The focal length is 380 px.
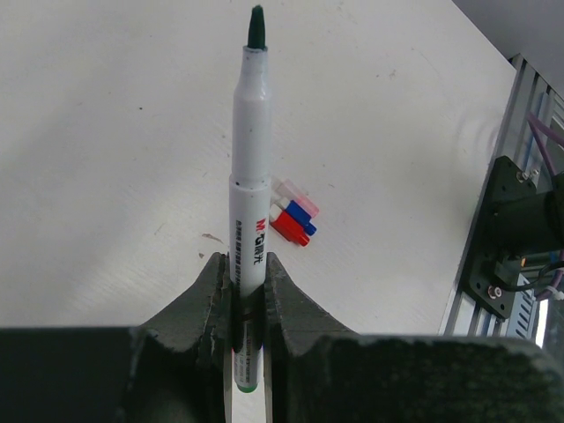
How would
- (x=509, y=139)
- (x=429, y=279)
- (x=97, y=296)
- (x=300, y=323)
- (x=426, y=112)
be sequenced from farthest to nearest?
(x=509, y=139) > (x=426, y=112) > (x=429, y=279) > (x=97, y=296) > (x=300, y=323)

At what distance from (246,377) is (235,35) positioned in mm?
303

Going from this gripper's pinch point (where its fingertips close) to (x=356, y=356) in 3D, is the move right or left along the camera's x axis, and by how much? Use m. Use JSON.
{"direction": "right", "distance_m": 0.019}

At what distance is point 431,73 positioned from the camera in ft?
1.521

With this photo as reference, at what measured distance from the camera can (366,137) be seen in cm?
38.4

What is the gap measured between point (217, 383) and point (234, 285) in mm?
34

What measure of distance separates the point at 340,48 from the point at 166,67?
0.624ft

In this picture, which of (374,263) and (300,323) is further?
(374,263)

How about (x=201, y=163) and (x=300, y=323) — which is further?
(x=201, y=163)

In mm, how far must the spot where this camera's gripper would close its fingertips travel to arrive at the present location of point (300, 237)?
160

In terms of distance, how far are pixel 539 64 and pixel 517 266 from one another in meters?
0.339

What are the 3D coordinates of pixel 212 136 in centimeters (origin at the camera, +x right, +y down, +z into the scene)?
(-5.5, -6.0, 30.1)

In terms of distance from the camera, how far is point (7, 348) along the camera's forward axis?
3.1 centimetres

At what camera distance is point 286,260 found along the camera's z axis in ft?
1.004

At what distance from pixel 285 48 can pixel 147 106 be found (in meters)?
0.152

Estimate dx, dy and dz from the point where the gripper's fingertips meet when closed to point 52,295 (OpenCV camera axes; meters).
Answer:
(-0.126, 0.031, 0.071)

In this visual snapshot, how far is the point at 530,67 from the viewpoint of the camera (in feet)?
1.944

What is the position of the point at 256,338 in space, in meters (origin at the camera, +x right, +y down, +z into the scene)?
(-0.008, 0.038, 0.114)

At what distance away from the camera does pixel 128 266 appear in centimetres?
24.5

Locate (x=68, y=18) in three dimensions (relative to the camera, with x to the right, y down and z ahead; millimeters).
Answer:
(-156, -141, 267)

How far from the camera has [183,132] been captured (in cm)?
28.9

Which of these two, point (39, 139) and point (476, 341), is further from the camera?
point (39, 139)

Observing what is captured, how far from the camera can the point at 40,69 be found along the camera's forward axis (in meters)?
0.249

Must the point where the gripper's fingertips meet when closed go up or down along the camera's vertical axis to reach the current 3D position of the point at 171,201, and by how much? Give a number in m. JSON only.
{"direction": "up", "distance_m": 0.027}

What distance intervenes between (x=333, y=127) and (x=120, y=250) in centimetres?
22.3

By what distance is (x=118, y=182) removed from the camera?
0.256m

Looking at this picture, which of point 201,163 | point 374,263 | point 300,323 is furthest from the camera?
point 374,263
